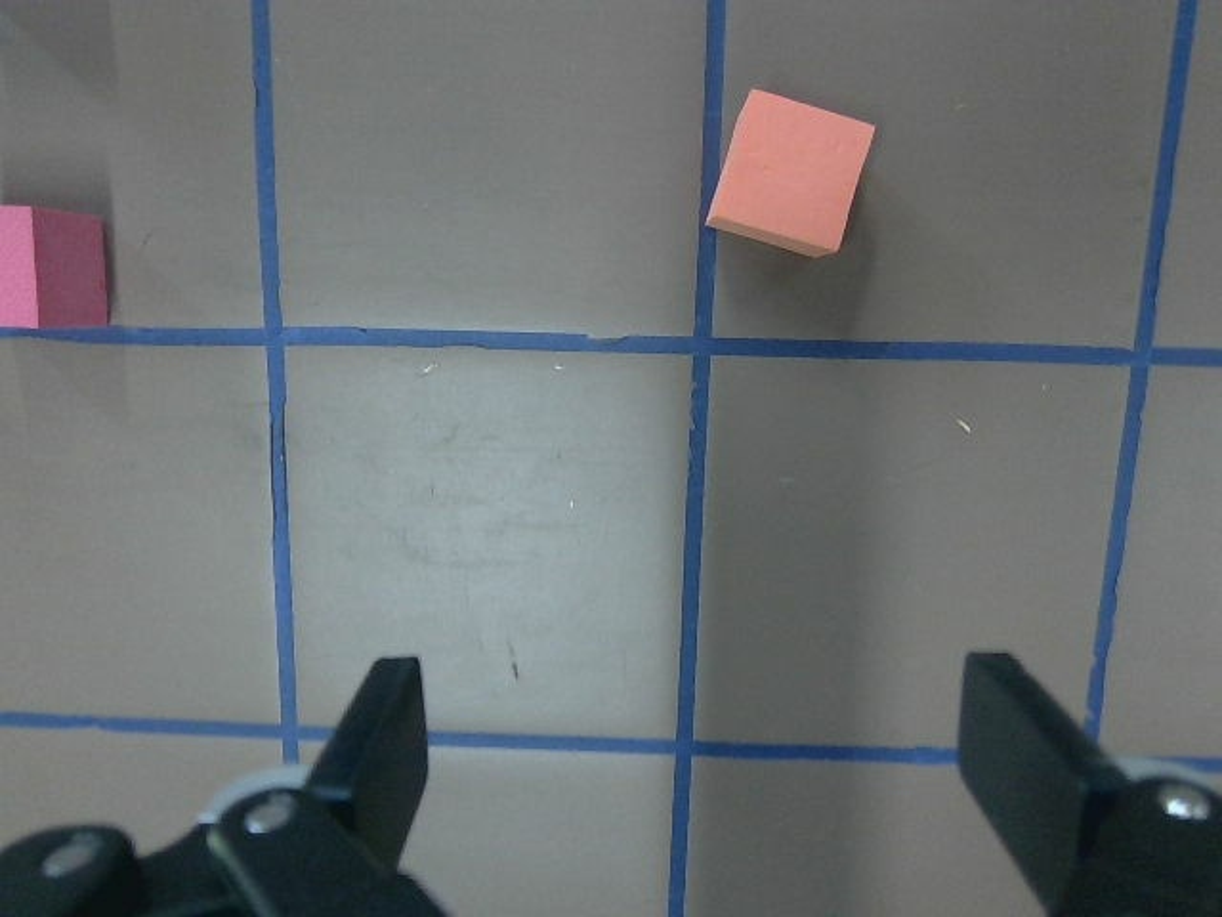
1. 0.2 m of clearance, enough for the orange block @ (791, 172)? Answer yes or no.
yes
